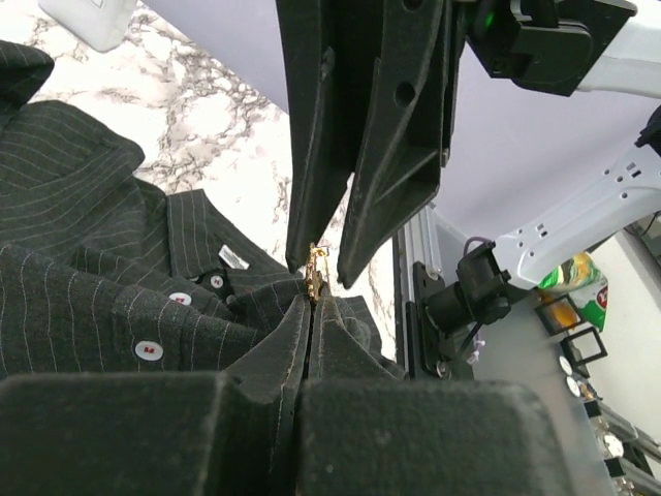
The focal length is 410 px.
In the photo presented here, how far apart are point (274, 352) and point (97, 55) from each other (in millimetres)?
498

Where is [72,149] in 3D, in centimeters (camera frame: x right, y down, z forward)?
(-21.9, -8.7, 33.7)

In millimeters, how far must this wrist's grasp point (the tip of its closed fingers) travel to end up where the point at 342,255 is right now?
27

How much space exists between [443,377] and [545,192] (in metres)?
0.449

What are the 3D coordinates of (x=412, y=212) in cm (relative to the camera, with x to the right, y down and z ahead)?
(3.9, -2.0, 20.0)

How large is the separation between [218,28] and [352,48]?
54.8 centimetres

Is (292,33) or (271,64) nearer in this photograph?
(292,33)

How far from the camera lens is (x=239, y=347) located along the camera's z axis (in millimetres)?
188

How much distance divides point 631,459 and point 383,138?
99.6 cm

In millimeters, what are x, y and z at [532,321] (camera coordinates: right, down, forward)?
(435, 151, 879)

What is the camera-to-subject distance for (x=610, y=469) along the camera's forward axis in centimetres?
74.0

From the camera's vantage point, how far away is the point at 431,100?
173mm

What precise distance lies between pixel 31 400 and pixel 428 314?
0.587 metres

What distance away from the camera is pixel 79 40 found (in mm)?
439

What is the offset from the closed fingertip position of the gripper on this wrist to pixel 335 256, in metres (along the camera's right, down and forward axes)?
(0.009, -0.014, 0.387)

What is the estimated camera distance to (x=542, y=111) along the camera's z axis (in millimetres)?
661

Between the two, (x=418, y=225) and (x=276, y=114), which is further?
(x=418, y=225)

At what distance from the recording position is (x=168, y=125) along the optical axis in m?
0.462

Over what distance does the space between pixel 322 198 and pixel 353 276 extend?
0.138 ft

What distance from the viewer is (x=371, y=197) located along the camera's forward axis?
0.543 feet

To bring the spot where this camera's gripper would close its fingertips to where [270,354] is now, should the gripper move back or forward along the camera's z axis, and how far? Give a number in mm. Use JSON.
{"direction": "back", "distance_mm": 59}

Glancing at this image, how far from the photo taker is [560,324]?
927 mm

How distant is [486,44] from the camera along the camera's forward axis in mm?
231

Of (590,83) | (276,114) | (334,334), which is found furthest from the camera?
(276,114)

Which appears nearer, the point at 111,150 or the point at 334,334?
the point at 334,334

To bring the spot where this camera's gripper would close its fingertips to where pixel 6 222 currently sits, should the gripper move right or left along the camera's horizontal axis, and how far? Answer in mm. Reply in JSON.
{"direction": "left", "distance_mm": 228}

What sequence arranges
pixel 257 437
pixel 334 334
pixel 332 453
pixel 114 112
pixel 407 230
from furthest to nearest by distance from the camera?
pixel 407 230
pixel 114 112
pixel 334 334
pixel 257 437
pixel 332 453
